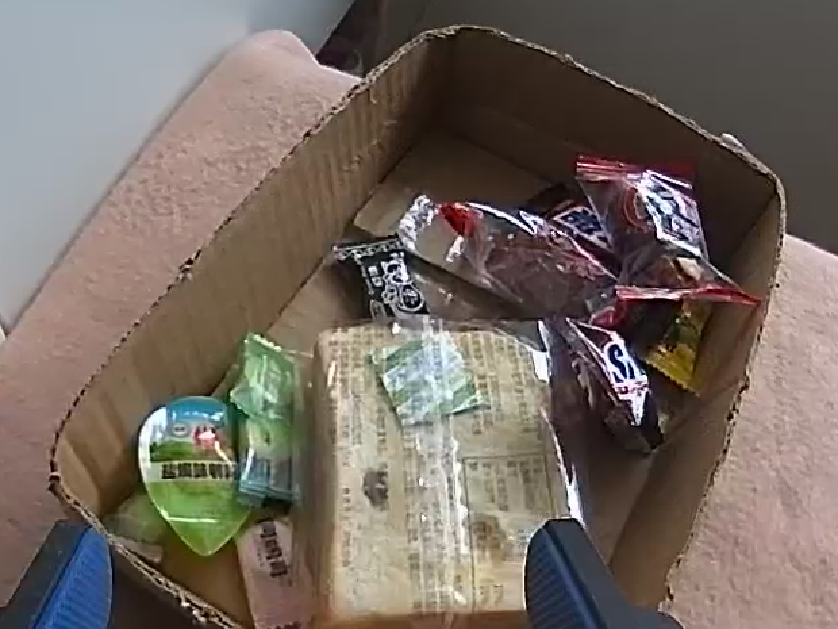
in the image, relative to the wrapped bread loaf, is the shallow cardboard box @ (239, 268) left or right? Left
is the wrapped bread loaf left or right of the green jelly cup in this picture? Right
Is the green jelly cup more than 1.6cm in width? Yes
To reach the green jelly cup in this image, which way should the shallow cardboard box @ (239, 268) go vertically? Down
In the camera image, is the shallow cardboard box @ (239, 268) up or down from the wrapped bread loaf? Up
